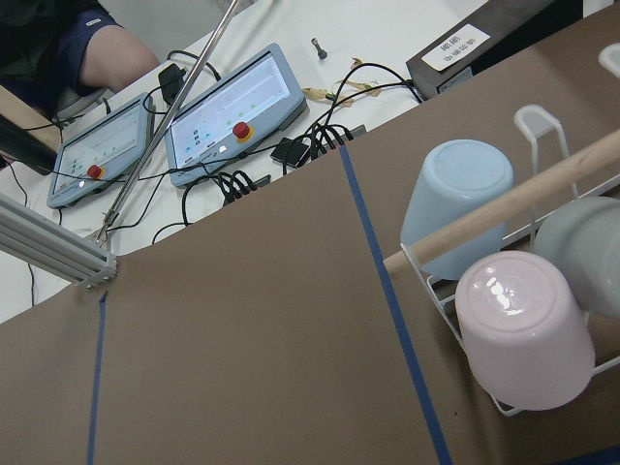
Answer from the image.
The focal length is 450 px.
distance from camera to the point at <566, 418>? [centimetres] Tell me briefly. About 33.2 cm from the camera.
Given the point at <107, 325> and the point at <438, 383>, return the one closer to the camera. Tell me briefly. The point at <438, 383> is closer to the camera.
Am I right that the point at <9, 57> is closer to the camera than the point at <45, 329>, or not? Write 1 for yes and 0 for no. 0
Please determine how far apart the point at <438, 383> and the point at <9, 57> are. [centimetres] Tell me briefly. That's roughly 150.6 cm.
Measure how far the point at <424, 245> and the point at <527, 87> are from each other. [centimetres] Tell me briefly. Best guess: 33.0 cm.
